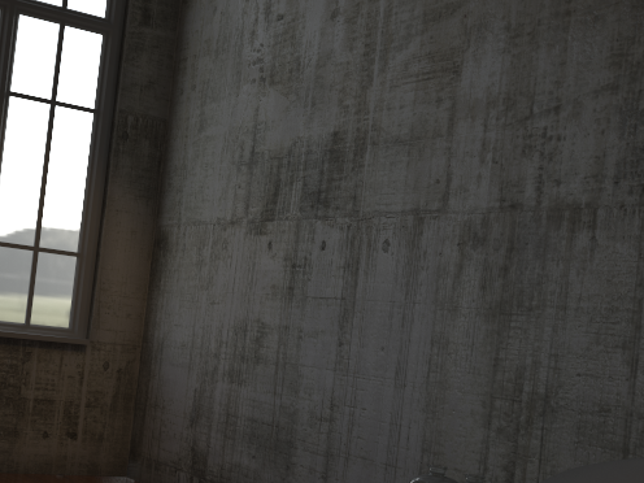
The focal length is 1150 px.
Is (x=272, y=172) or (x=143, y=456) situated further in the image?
(x=143, y=456)

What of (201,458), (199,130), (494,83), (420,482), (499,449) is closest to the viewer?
(420,482)

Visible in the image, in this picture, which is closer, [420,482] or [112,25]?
[420,482]

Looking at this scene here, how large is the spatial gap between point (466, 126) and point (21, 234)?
146 inches

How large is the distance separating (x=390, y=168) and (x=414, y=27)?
2.41 ft

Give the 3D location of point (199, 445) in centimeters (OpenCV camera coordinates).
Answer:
(-80, 134, 744)

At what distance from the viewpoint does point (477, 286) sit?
211 inches

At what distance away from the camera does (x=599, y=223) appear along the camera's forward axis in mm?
4786

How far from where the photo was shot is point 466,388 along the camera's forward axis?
5324 millimetres

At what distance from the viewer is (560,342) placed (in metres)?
4.87

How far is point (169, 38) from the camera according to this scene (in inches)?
337

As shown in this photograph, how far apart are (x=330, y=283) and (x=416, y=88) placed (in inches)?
46.6

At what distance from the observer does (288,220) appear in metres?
6.89

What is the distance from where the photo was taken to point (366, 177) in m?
6.26

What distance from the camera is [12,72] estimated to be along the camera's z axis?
26.2 feet

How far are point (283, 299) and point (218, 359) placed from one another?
2.74 ft

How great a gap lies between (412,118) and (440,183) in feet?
1.51

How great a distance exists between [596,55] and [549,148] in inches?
17.3

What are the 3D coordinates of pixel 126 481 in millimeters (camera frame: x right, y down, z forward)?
(-1397, 1712, 8119)

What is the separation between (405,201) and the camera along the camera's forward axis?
5930mm

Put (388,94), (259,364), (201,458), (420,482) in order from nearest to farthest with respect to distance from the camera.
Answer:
1. (420,482)
2. (388,94)
3. (259,364)
4. (201,458)

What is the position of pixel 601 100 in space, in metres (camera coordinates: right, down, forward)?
(1.17, -0.59, 4.88)

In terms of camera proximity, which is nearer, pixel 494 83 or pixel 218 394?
pixel 494 83
